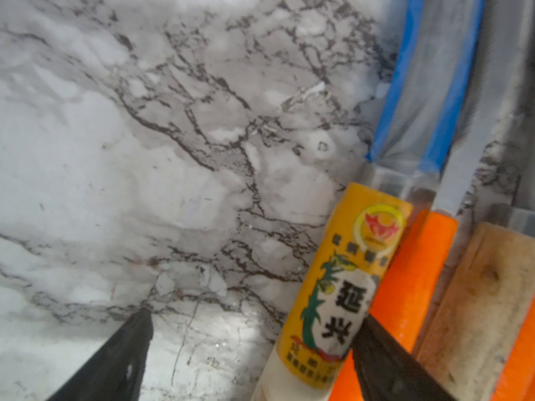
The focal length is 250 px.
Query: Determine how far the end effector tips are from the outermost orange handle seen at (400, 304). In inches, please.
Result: Something like 2.3 inches.
